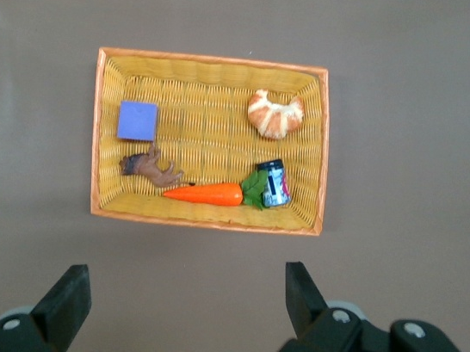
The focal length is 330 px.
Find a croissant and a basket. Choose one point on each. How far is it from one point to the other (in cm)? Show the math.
Croissant: at (275, 120), depth ≈ 57.7 cm
Basket: at (200, 93), depth ≈ 62.5 cm
Difference across the image ≈ 14.0 cm
Depth difference = 62.5 - 57.7 = 4.8 cm
Distance = √(difference across the image² + depth difference²) = √(14.0² + 4.8²) = 14.8 cm
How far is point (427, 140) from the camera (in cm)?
62.8
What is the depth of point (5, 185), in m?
0.617
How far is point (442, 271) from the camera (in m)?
0.618
